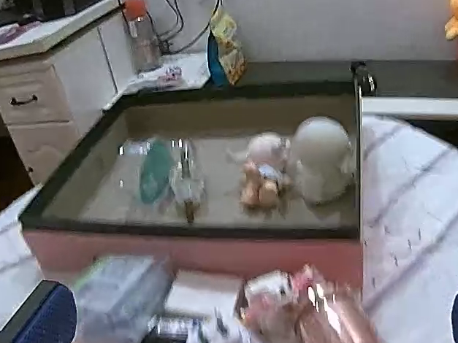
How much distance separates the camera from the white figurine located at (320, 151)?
Approximately 35.9cm.
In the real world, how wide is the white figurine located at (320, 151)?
Approximately 5.3cm.
